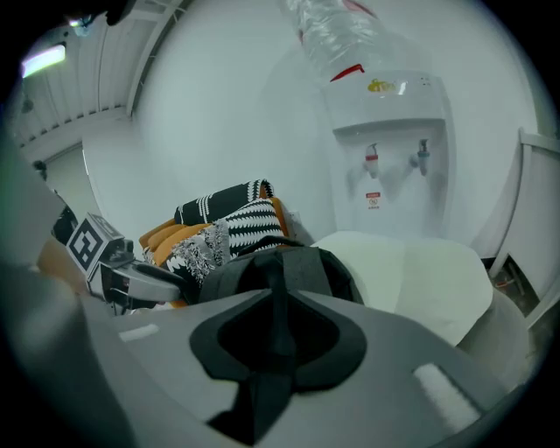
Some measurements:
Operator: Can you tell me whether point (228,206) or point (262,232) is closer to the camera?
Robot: point (262,232)
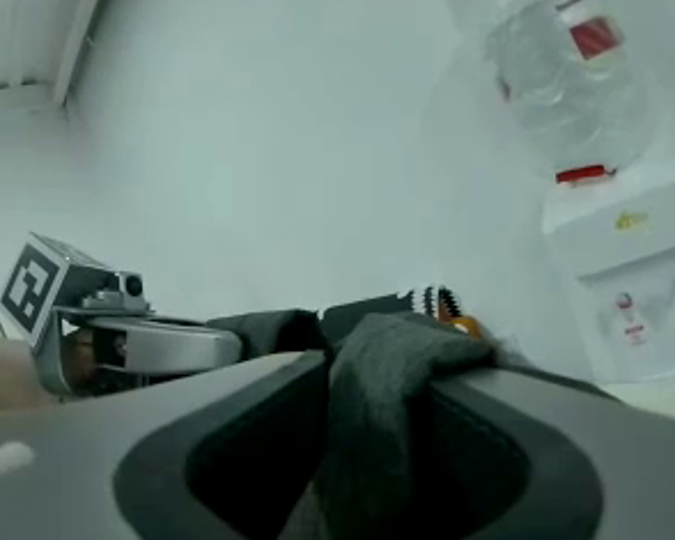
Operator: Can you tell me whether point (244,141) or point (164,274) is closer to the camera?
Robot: point (244,141)
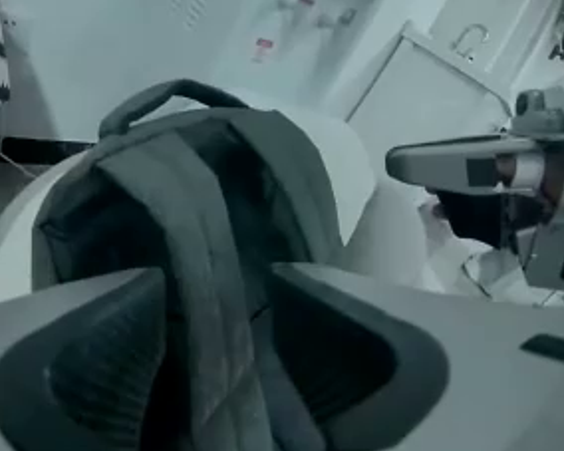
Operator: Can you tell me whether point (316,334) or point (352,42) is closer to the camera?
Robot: point (316,334)
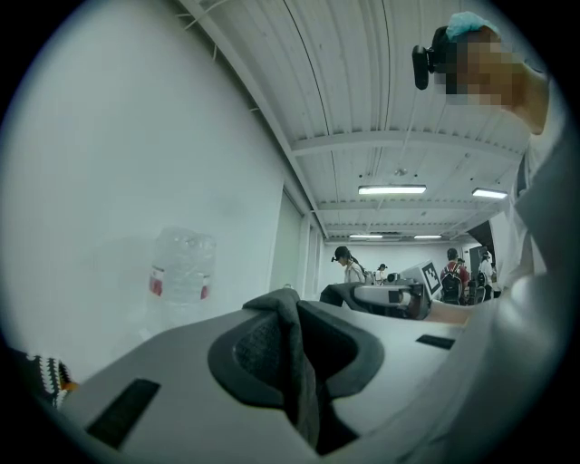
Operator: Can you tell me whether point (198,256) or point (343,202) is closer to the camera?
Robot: point (198,256)
